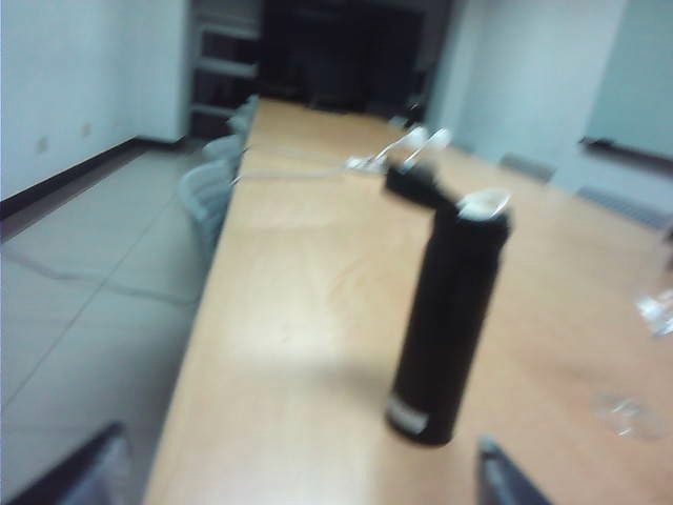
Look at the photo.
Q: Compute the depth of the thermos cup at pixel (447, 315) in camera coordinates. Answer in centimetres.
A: 38.7
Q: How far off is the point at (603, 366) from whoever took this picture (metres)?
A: 0.608
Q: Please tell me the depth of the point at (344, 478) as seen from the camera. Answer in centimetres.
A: 37.7
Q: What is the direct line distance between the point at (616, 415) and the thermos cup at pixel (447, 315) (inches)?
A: 10.6
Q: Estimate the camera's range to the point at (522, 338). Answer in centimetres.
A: 65.4
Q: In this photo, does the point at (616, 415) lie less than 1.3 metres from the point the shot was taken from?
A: Yes
